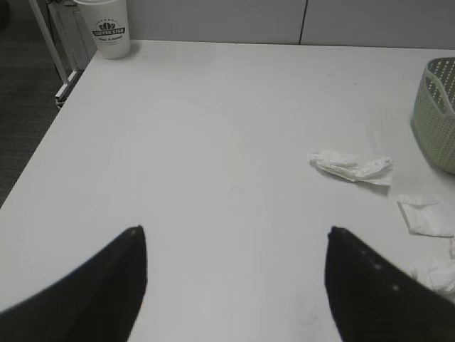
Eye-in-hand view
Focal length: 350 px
The basket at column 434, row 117 sits on which side of the fingers, left or right?
Right.
What distance separates the basket from the camera?
448 millimetres.
